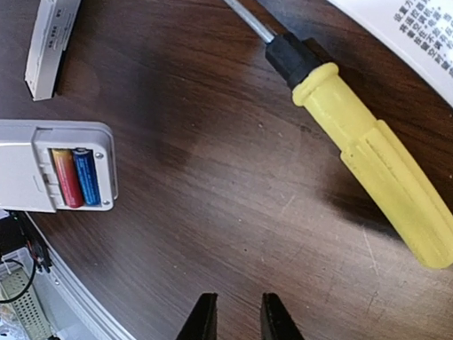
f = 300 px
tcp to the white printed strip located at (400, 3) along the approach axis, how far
approx. 1.1 inches

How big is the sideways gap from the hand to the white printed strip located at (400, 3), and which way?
2.0 inches right

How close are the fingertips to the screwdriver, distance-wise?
approx. 2.6 inches

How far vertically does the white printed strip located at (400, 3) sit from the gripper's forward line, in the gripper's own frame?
3.8 inches up

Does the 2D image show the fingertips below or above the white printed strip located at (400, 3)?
below

